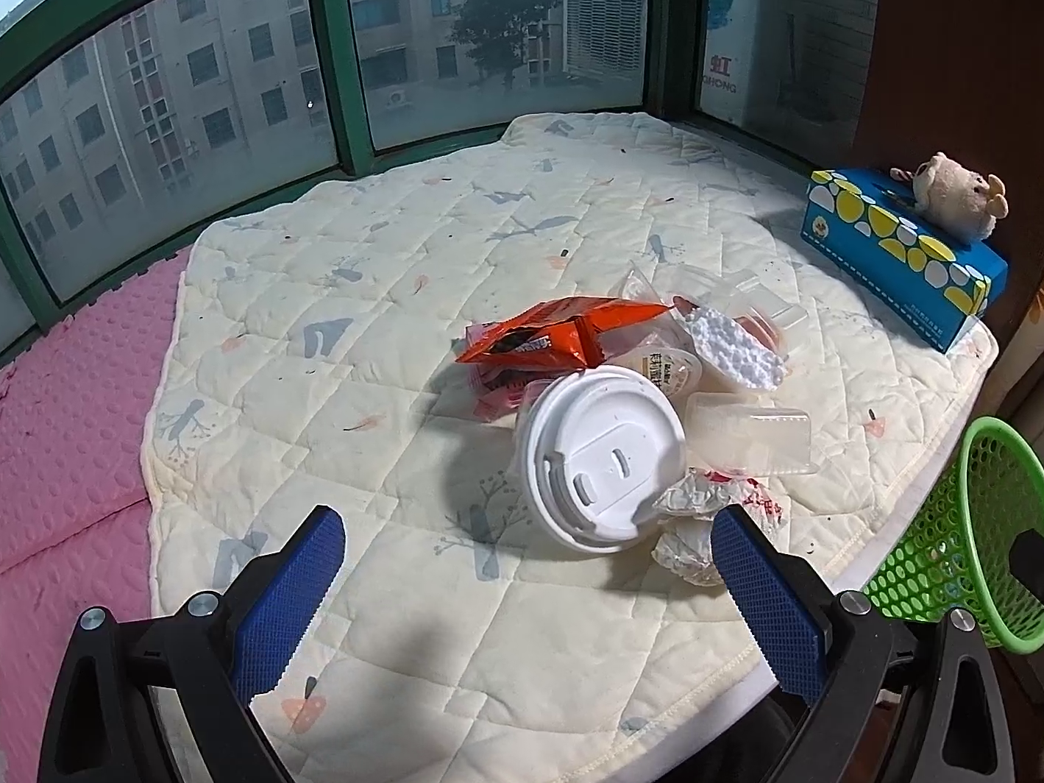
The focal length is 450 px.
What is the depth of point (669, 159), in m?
0.590
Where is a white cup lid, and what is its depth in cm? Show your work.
Location: (604, 438)
Edges: (552, 533), (644, 378)
Size in the image = √((644 − 552)² + (533 − 378)²) = 180 px
Physical size ≈ 8.7 cm
Depth = focal length × physical size ÷ size in the image = 450 × 8.7 ÷ 180 = 21.7 cm
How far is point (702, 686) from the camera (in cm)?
16.6
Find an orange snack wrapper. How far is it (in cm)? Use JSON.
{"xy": [555, 335], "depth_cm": 21.4}
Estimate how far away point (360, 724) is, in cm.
15.8
